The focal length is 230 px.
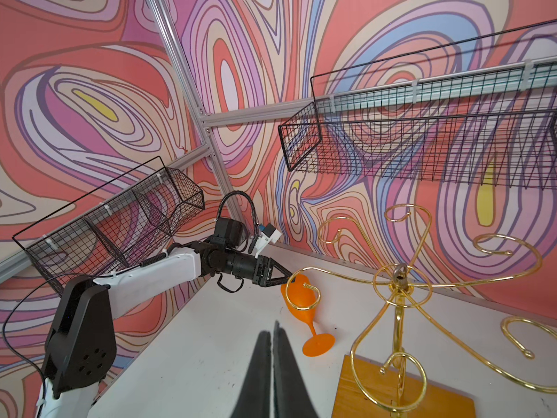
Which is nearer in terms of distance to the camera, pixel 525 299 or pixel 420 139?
pixel 420 139

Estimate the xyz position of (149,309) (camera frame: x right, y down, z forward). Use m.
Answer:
(-0.416, 0.301, 0.736)

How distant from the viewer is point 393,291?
0.267 meters

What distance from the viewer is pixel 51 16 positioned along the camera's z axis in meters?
0.477

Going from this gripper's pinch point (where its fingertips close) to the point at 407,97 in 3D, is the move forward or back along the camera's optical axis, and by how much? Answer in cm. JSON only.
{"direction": "forward", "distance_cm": 33.0}

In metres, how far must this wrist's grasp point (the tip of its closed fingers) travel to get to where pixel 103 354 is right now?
0.394

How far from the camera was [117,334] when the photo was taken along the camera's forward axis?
66.8cm

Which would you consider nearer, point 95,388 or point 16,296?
point 95,388

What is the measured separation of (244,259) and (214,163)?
0.408 metres

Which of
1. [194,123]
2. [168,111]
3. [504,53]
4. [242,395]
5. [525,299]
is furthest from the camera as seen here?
[194,123]

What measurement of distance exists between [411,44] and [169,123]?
644mm

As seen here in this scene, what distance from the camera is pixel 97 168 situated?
22.69 inches

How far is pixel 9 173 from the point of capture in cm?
45.6

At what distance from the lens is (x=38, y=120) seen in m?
0.481

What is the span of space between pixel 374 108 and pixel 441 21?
0.516ft

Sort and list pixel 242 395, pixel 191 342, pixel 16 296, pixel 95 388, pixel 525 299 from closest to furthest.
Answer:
1. pixel 242 395
2. pixel 95 388
3. pixel 16 296
4. pixel 525 299
5. pixel 191 342

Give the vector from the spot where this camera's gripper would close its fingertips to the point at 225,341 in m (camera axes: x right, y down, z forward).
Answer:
(-0.143, 0.284, 0.535)

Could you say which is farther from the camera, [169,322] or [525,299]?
[169,322]

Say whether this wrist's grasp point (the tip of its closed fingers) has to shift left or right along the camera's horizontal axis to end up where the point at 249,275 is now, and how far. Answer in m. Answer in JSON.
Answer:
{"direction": "left", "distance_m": 0.072}

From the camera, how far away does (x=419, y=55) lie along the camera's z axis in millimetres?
431

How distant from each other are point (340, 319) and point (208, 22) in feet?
2.611

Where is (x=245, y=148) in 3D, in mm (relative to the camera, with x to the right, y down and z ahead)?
(-113, -188, 773)

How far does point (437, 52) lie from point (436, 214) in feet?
1.024

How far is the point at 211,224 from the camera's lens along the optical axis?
2.927 feet

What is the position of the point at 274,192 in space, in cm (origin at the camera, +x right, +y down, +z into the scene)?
(-1.8, -5.4, 81.1)

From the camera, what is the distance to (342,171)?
0.632 meters

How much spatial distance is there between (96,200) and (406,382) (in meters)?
0.796
